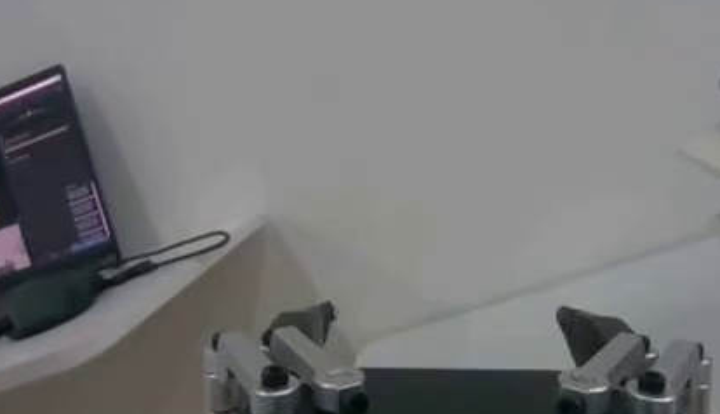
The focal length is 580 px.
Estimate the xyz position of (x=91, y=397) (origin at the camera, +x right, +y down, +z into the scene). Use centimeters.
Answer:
(-39.2, 27.9, 90.2)

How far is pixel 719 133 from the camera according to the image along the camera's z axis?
335mm

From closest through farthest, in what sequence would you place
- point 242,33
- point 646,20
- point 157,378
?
point 646,20 < point 242,33 < point 157,378

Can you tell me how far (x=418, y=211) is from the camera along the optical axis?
2.413ft

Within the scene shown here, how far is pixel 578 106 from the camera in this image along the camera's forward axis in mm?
666

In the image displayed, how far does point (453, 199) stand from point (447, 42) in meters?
0.194

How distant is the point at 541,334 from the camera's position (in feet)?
2.011

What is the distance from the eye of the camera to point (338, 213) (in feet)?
2.489

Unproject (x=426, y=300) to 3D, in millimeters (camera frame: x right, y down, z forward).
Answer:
(90, 122, 759)

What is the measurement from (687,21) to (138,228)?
753 mm

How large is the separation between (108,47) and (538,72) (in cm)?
55.5

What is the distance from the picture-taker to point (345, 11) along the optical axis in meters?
0.701

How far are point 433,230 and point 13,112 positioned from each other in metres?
0.580

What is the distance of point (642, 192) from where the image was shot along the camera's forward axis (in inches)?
26.49

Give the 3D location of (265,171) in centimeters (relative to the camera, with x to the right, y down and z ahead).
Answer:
(-12.1, -4.7, 76.8)

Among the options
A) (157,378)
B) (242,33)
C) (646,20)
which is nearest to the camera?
(646,20)

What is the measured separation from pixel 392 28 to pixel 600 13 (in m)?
0.249

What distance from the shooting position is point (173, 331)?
33.39 inches

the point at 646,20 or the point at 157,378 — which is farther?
the point at 157,378

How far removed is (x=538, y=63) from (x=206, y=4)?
423mm

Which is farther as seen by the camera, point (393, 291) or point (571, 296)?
point (393, 291)

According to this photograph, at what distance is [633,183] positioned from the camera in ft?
2.207

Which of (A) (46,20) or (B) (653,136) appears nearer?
(B) (653,136)
